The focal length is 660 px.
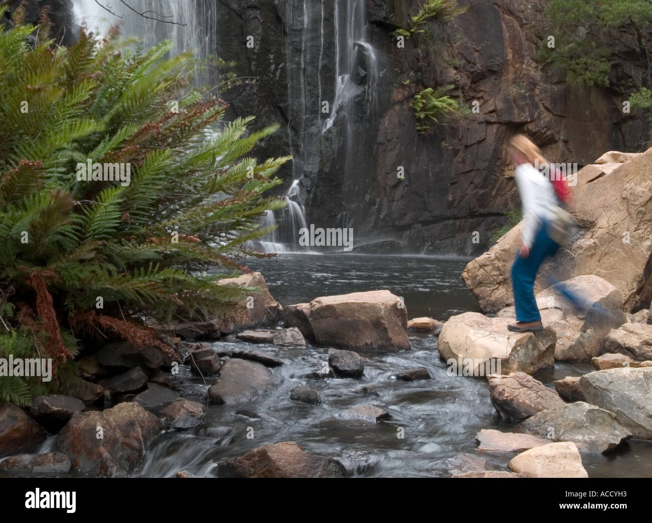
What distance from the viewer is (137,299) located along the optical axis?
5.02m

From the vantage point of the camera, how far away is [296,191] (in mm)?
23375

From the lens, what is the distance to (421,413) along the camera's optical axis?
5.67 meters

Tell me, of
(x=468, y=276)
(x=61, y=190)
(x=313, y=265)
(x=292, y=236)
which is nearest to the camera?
(x=61, y=190)

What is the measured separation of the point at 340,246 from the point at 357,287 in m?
10.9

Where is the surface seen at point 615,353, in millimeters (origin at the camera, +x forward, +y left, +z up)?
(7234, -3195, -1018)

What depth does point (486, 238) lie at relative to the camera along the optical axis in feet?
82.1

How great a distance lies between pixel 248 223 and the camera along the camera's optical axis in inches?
228

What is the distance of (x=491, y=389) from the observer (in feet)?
18.5

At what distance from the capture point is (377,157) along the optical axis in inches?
970

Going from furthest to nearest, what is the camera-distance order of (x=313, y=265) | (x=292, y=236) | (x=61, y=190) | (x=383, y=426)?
1. (x=292, y=236)
2. (x=313, y=265)
3. (x=383, y=426)
4. (x=61, y=190)

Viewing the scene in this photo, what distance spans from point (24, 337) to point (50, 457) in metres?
0.85

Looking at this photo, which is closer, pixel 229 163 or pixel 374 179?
pixel 229 163

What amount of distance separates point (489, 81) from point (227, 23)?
394 inches

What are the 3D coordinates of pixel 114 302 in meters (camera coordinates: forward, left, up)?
(5.18, 1.67, -0.32)

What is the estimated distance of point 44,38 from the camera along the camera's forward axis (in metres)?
5.58

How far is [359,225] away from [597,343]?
56.4 feet

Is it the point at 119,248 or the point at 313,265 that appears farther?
the point at 313,265

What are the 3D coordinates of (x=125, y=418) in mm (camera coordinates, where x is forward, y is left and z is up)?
(4520, 1381, -1085)

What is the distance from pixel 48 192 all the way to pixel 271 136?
19370 millimetres

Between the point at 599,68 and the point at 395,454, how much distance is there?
2419 centimetres

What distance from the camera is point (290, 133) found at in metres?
23.8

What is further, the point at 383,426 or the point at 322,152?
the point at 322,152
